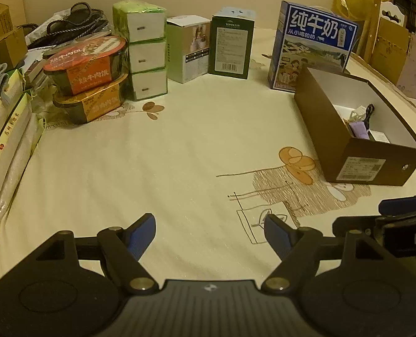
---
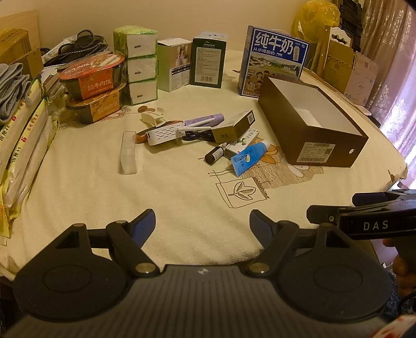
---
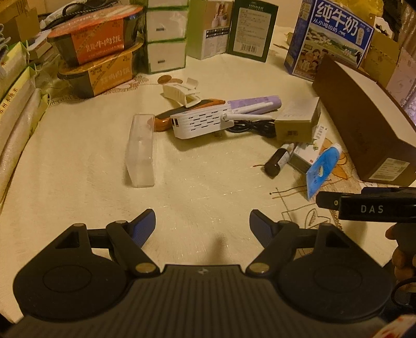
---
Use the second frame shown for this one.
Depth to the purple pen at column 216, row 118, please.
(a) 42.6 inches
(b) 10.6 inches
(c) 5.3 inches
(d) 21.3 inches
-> (d) 21.3 inches
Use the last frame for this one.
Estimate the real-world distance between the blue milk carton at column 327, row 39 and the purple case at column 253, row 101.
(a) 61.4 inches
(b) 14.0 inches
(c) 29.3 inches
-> (b) 14.0 inches
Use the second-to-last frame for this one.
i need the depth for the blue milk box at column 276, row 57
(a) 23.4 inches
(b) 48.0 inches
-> (a) 23.4 inches
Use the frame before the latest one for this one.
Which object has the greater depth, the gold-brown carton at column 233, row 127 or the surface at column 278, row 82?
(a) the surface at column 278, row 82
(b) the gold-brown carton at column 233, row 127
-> (a) the surface at column 278, row 82
